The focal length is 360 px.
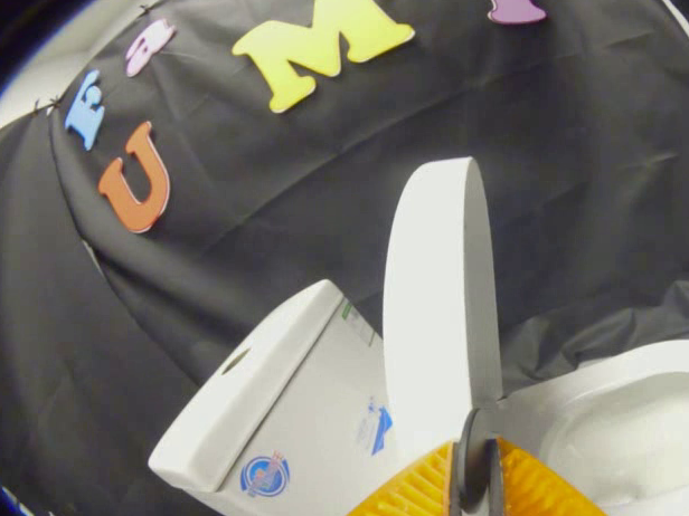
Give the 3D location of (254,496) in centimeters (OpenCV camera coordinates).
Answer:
(-10.2, 21.8, 23.7)

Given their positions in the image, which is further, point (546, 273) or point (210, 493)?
point (546, 273)

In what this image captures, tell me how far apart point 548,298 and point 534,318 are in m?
0.092

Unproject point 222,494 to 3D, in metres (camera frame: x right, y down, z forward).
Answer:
(-0.126, 0.203, 0.220)

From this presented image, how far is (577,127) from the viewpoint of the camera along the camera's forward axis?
28.22 inches

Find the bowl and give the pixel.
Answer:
(663, 431)

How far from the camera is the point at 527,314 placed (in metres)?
0.939

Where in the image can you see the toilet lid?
(436, 297)

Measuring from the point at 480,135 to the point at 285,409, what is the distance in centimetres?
78.7

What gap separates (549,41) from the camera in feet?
2.143

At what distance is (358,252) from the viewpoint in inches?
37.38

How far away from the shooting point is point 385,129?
82.8 cm

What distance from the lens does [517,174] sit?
805 millimetres

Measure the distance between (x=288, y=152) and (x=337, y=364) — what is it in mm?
662

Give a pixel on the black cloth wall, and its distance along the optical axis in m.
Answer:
(602, 185), 0.747 m

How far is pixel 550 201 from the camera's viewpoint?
2.639 feet

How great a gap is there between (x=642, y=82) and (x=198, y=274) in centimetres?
137.4

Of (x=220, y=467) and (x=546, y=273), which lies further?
(x=546, y=273)

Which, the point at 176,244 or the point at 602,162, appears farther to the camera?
the point at 176,244

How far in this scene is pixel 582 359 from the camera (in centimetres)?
88.5
